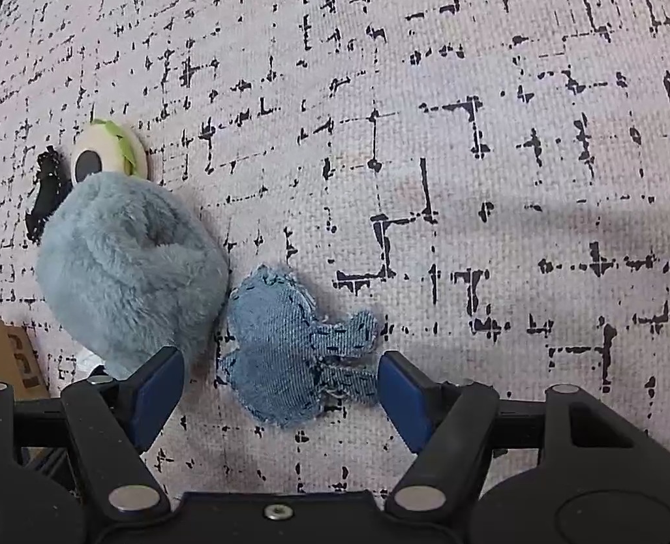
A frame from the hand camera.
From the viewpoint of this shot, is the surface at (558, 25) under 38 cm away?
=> yes
